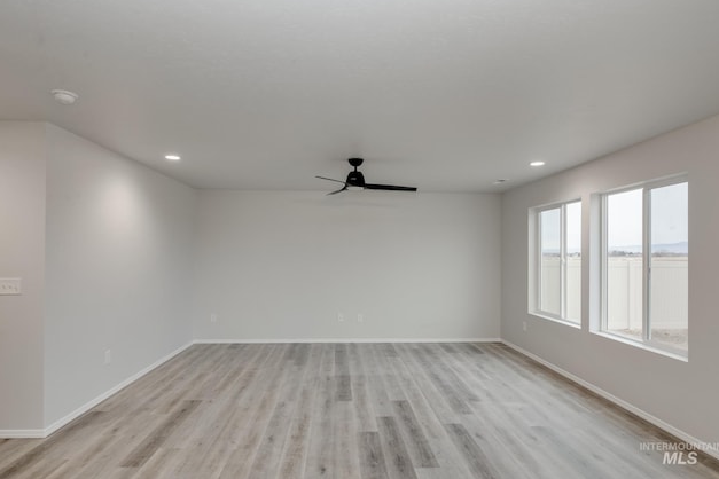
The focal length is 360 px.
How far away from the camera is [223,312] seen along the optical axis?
19.5 feet

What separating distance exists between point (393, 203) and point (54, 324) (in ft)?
15.2

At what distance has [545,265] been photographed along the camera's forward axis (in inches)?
205

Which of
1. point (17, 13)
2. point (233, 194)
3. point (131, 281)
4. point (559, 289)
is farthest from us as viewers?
point (233, 194)

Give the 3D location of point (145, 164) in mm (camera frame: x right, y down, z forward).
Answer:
(-2587, -906, 4332)

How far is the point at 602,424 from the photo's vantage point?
3.13 meters

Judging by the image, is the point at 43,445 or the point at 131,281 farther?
the point at 131,281

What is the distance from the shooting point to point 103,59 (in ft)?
6.27

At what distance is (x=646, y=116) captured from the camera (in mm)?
2692

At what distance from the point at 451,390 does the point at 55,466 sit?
3.42 m

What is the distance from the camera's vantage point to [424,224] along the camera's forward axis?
20.2ft

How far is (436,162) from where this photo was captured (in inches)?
163

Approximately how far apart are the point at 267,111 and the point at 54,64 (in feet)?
3.95

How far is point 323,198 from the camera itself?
19.9 ft

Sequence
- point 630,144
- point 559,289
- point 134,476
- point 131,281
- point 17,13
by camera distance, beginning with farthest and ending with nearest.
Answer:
point 559,289 → point 131,281 → point 630,144 → point 134,476 → point 17,13

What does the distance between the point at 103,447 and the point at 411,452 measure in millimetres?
2330

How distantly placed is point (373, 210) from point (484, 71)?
4152mm

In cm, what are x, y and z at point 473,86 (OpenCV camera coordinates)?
(70, -94, 222)

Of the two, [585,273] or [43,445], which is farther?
[585,273]

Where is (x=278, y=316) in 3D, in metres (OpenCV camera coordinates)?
(-1.36, 1.29, 5.99)

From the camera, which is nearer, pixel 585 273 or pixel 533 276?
pixel 585 273

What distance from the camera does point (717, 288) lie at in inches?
106

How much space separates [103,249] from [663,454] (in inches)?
202
